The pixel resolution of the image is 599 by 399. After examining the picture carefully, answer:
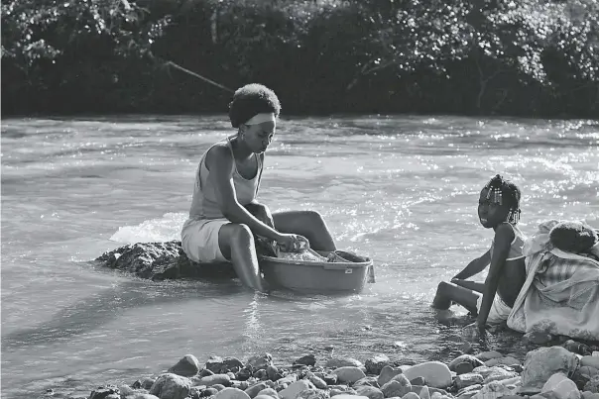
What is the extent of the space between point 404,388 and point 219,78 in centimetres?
1760

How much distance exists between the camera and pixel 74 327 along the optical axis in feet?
17.7

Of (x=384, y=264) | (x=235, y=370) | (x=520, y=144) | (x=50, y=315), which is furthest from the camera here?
(x=520, y=144)

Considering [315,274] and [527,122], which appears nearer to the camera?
[315,274]

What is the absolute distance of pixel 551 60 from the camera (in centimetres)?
2259

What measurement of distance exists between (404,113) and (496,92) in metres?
2.23

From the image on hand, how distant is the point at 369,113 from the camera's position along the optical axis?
21297 mm

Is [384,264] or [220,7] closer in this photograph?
[384,264]

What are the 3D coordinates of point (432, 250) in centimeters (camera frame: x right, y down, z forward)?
(98, 38, 756)

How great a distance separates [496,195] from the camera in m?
5.22

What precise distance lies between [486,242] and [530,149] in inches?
282

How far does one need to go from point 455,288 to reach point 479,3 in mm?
18508

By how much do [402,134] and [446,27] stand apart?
607 centimetres

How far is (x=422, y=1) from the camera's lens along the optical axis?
2278 centimetres

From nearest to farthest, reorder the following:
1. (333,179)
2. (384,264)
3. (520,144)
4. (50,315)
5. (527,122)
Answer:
1. (50,315)
2. (384,264)
3. (333,179)
4. (520,144)
5. (527,122)

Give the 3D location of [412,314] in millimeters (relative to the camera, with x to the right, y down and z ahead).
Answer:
(626, 640, 5699)

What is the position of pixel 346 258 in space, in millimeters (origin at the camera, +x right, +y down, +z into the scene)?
(289, 365, 6297)

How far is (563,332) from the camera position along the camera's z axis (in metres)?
5.04

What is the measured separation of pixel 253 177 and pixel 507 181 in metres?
1.89

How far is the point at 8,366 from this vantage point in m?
4.70

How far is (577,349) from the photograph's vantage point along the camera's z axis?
4832 mm

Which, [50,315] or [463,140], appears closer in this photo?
[50,315]

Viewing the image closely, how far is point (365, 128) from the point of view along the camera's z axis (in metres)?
17.9
